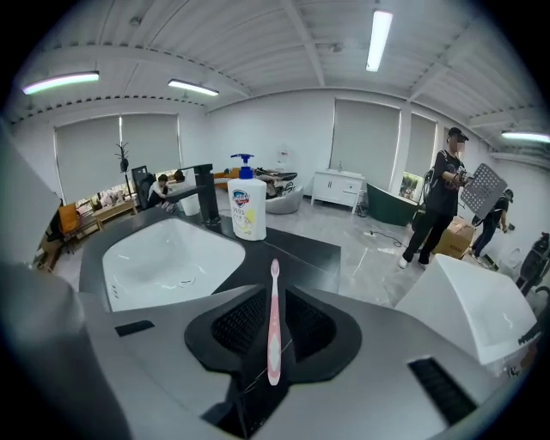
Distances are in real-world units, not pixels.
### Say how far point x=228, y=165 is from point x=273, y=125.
approx. 1.94 m

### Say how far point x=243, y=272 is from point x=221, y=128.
approx. 4.80 m

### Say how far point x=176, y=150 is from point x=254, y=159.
approx. 2.53 m

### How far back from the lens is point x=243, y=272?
approx. 0.23 m

